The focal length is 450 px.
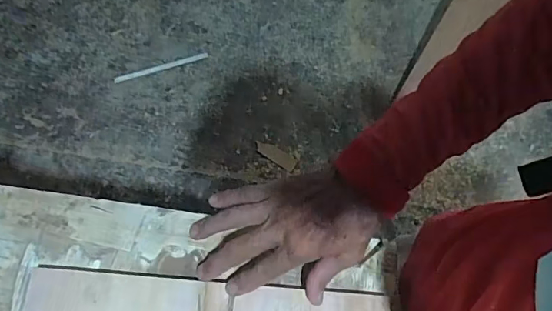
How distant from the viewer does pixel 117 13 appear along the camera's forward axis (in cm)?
154.3

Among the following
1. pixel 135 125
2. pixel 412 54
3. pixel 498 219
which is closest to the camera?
pixel 498 219

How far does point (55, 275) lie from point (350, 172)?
29.5 cm

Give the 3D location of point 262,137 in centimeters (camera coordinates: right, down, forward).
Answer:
(-4.3, -5.8, 145.0)

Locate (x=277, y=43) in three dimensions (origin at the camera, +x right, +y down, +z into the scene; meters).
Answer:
(0.004, -0.393, 1.593)

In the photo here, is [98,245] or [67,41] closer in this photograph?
[98,245]

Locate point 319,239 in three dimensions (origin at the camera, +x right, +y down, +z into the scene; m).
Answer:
(0.037, 0.072, 0.388)

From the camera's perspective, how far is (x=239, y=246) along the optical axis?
41.4 cm

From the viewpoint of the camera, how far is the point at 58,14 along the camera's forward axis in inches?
59.93

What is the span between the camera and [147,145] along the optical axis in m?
1.384

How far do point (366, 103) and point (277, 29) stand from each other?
0.414 m

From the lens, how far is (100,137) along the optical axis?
1375 millimetres

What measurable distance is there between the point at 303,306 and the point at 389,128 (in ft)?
0.624

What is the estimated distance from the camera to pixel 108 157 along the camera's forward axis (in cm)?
134.7

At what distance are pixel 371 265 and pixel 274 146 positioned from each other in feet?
3.193

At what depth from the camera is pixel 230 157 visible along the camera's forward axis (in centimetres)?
141.5

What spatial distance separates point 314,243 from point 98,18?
140.1 centimetres

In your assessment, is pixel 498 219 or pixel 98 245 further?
pixel 98 245

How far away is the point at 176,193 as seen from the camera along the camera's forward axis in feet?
4.394

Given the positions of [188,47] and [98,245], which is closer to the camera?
[98,245]

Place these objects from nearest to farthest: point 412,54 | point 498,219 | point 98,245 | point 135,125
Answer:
1. point 498,219
2. point 98,245
3. point 135,125
4. point 412,54

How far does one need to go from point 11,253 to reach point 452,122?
43.5cm

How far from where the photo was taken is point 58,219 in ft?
1.527
